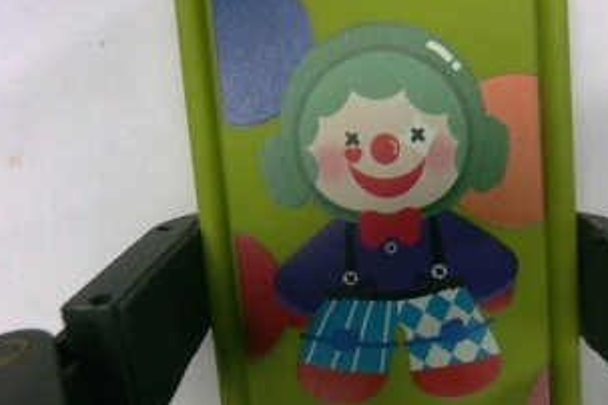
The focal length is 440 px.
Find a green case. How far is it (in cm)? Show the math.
Location: (376, 71)
Edges: (199, 207), (572, 198)
Size in pixels = √((572 - 199)² + (207 - 198)²) = 373 px
Real size ≈ 6.9 cm
Depth = focal length · real size / size in pixels = 440 · 6.9 / 373 = 8.1 cm
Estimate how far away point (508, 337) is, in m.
0.083
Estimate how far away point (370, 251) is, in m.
0.081
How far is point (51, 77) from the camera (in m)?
0.099
